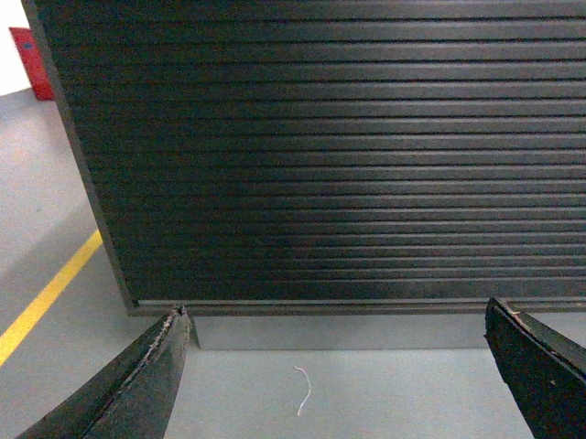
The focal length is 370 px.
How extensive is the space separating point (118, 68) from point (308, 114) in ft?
0.792

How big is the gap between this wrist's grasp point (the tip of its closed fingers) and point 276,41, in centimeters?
41.3

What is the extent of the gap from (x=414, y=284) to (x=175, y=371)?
576mm

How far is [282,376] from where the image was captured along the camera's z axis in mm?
709

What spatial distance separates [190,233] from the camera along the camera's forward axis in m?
0.569

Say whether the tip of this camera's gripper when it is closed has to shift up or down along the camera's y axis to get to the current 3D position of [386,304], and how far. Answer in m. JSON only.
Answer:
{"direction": "down", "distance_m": 0.115}

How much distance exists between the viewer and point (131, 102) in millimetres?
474

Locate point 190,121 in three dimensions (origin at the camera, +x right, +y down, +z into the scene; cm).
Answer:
(-14.6, -13.9, 48.3)

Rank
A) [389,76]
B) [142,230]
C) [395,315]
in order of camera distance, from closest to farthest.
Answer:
[389,76] < [142,230] < [395,315]

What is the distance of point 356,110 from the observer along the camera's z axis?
1.553ft

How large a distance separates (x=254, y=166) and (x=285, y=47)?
0.158 meters

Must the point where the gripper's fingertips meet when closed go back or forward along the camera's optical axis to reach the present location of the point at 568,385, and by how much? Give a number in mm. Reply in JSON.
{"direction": "back", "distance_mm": 29}

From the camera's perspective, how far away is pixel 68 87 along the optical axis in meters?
0.459

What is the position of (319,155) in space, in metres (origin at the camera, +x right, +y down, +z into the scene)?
(0.023, -0.097, 0.502)

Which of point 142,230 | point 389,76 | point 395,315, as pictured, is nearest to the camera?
point 389,76

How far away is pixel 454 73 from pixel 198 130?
33.4cm

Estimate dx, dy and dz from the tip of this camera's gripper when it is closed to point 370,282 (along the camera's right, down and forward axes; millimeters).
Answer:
(106, 71, 517)

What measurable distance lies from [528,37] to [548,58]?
0.127 ft

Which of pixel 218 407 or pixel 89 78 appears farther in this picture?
pixel 218 407

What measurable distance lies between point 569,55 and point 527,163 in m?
0.137

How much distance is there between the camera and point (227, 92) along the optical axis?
0.465 m

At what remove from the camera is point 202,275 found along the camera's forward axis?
612mm

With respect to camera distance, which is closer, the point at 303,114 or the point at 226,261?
the point at 303,114

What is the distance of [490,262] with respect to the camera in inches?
23.41

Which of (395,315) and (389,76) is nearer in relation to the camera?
(389,76)

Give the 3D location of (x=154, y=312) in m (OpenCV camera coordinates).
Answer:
(-0.256, 0.149, 0.635)

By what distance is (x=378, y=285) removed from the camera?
0.623 meters
